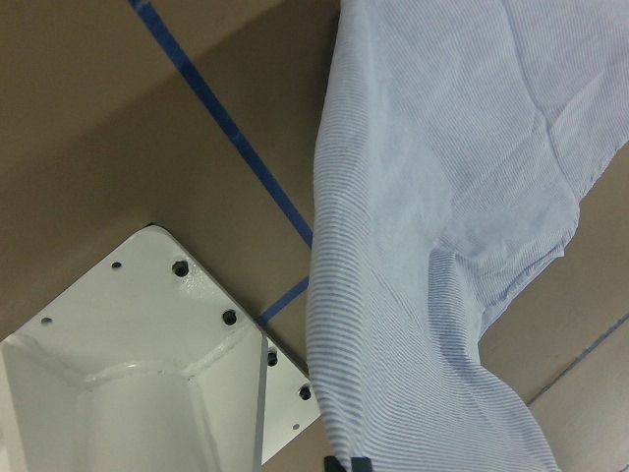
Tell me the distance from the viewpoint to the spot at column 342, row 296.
16.3 cm
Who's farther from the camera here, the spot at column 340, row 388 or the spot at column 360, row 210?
the spot at column 360, row 210
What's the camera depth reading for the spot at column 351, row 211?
18.6 cm
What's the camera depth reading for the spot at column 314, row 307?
16.1 cm
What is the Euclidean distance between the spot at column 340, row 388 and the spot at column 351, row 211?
7.1 cm
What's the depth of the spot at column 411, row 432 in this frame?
19.3 cm
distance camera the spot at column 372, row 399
17.5 cm
